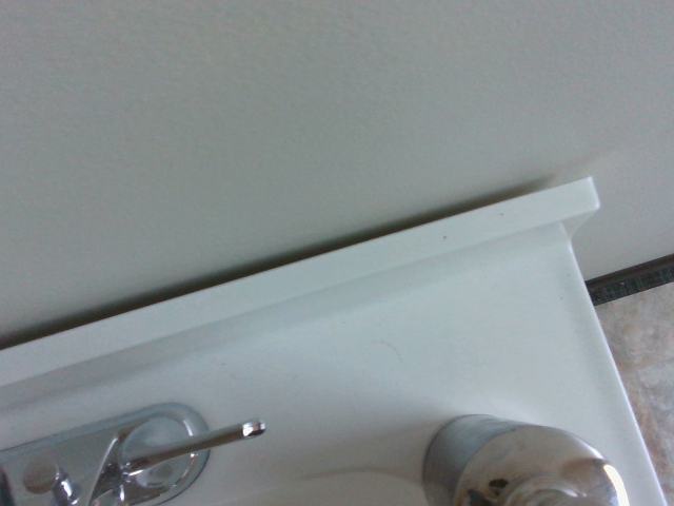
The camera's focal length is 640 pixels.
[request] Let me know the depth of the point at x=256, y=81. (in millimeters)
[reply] 184 millimeters
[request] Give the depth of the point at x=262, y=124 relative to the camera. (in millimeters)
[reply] 207 millimeters
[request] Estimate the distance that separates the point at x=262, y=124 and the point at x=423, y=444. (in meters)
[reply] 0.233 meters
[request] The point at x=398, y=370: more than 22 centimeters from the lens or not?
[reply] Yep
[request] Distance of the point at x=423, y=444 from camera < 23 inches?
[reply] Yep
